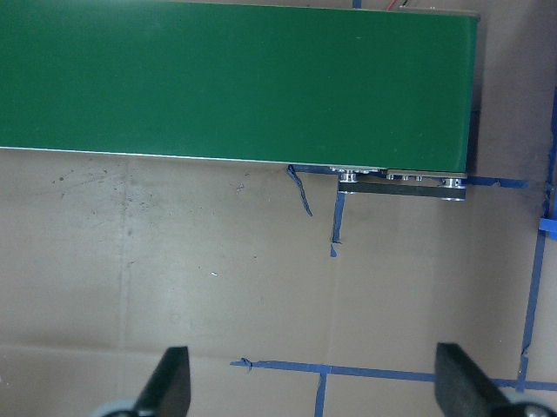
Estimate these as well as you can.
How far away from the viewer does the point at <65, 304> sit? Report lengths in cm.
approx. 49 cm
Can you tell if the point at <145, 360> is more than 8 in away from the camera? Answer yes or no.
yes
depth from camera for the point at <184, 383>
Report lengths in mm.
approx. 139 mm
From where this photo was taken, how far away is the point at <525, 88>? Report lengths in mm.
approx. 460 mm
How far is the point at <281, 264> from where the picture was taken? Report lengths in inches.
approx. 19 in
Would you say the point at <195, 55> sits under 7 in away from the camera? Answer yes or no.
no
